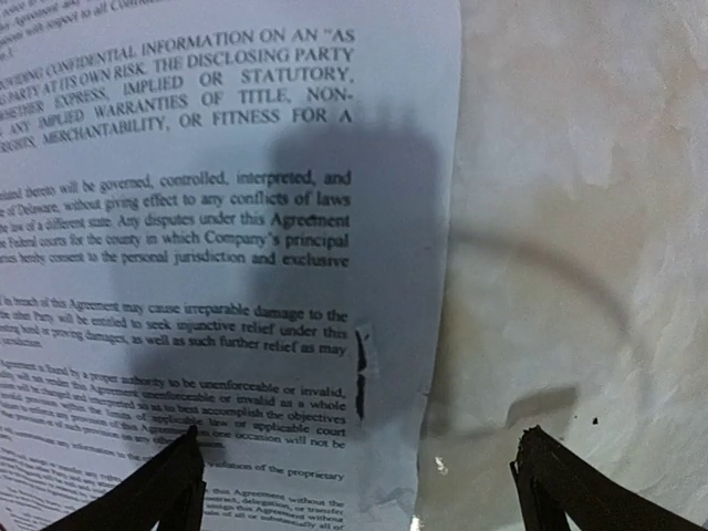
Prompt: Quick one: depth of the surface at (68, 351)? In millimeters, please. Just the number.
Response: 83

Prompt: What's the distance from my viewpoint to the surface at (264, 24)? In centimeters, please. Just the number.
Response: 6.9

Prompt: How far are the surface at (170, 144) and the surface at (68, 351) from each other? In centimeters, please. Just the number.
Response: 6.5

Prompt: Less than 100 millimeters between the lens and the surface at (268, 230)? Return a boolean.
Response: True

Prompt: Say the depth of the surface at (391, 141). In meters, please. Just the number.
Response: 0.078

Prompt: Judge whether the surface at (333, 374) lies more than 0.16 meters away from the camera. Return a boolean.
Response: False

